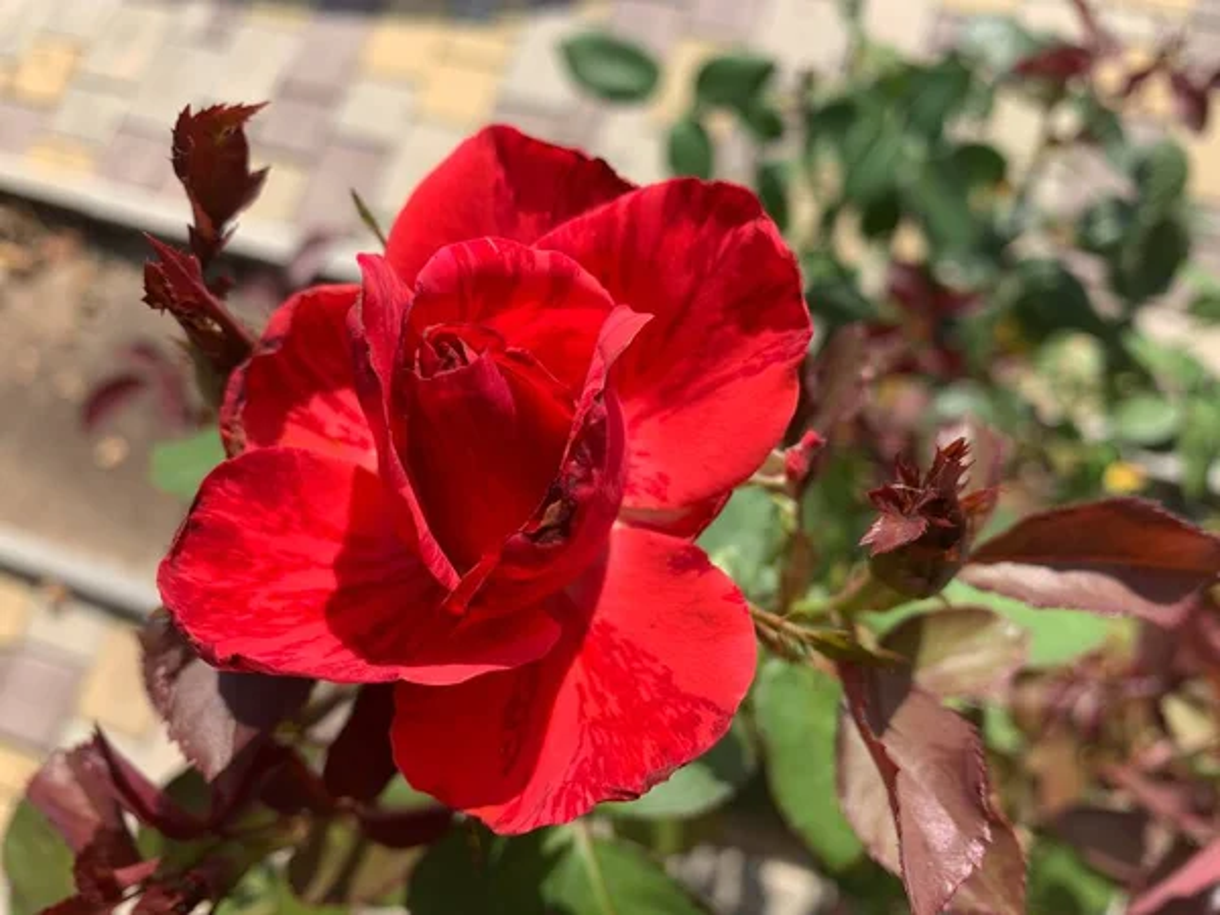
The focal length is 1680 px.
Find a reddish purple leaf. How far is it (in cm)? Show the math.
Position in the image: (212, 702)
Endpoints: (141, 643), (267, 739)
Span in the image = sqrt((267 - 141)^2 + (739 - 643)^2) = 158 px
Actual span: about 2.6 cm
Depth = focal length * actual span / span in the image = 1680 * 2.6 / 158 = 27.6 cm
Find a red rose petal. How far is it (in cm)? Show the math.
Position in the image: (324, 582)
Endpoints: (186, 525), (531, 659)
Span in the image = sqrt((531 - 186)^2 + (659 - 525)^2) = 370 px
Actual span: about 5.5 cm
Depth = focal length * actual span / span in the image = 1680 * 5.5 / 370 = 25.0 cm
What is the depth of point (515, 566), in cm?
23.9
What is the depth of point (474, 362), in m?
0.232
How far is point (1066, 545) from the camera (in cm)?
30.2
